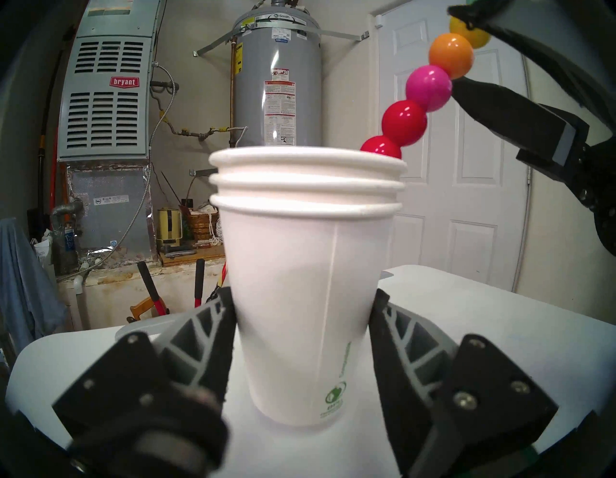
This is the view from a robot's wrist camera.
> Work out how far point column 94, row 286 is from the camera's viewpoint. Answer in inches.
I'd estimate 31 in.
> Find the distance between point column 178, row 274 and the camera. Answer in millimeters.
Approximately 984 mm.
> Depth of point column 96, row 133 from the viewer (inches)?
Its depth is about 29 in.
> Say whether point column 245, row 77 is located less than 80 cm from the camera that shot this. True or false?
false
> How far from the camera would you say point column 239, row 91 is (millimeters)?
Approximately 1350 mm.
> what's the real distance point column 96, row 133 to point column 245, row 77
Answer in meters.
About 0.93 m, straight-line.
